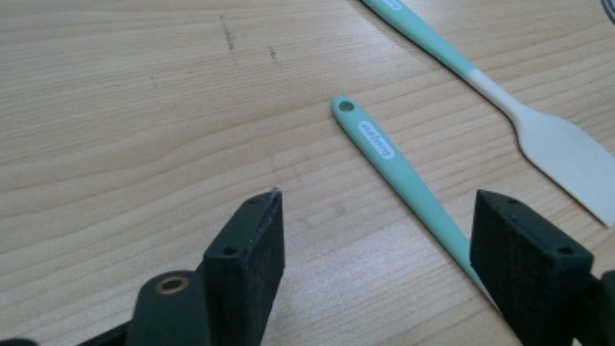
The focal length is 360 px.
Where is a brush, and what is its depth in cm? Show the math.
Pixel: (403, 185)
Endpoints: (406, 204), (426, 187)
Apparent span = √((426 - 406)² + (204 - 187)²) = 26 px
Real span ≈ 1.2 cm
Depth = focal length × real span / apparent span = 360 × 1.2 / 26 = 16.6 cm
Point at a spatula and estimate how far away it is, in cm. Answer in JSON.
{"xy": [517, 105], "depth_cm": 19.3}
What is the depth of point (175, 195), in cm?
15.3
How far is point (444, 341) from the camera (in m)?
0.137
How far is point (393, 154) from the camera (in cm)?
16.5
